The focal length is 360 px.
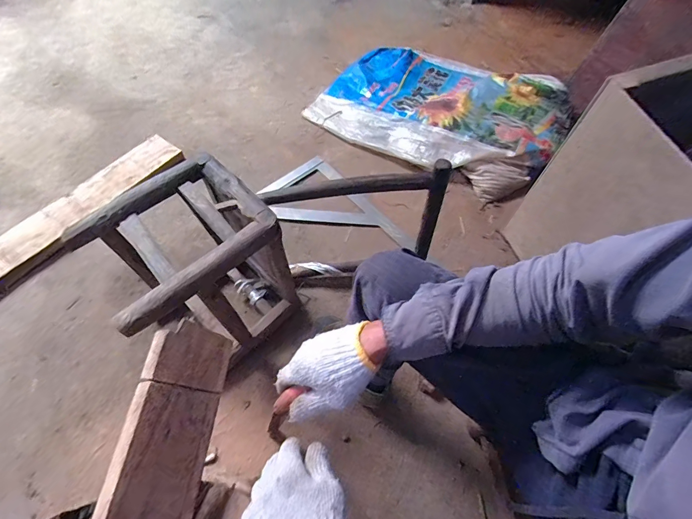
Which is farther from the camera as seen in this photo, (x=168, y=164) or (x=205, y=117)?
(x=205, y=117)

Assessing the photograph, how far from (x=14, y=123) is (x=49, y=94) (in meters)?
0.177

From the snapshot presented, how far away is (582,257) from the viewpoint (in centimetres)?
37.5

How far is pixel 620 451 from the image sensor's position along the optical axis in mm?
382

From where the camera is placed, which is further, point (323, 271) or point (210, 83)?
point (210, 83)

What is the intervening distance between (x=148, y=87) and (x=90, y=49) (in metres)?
0.306

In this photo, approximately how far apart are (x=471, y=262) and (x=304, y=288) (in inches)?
19.24

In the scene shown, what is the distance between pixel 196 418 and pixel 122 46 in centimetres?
161.3

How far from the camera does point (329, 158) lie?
1270mm

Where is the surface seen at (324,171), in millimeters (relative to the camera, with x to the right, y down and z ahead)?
(-71, -292, 1194)

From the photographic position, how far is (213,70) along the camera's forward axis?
1.484 meters

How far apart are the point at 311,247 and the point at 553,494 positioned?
0.790 meters

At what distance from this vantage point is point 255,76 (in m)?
1.437

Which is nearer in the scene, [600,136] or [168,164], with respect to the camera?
[600,136]

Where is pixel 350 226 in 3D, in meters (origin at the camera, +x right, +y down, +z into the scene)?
(0.015, -0.101, 1.102)

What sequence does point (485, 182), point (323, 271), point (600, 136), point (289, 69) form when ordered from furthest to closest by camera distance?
1. point (289, 69)
2. point (485, 182)
3. point (323, 271)
4. point (600, 136)

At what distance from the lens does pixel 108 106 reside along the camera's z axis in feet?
4.424

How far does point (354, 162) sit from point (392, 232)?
32.5 centimetres

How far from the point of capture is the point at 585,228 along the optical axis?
762 millimetres

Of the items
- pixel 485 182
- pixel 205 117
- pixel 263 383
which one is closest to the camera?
pixel 263 383

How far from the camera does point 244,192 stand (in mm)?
687

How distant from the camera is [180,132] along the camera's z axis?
1.289 meters

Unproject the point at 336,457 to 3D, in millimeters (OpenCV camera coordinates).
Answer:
(-22, 437, 791)
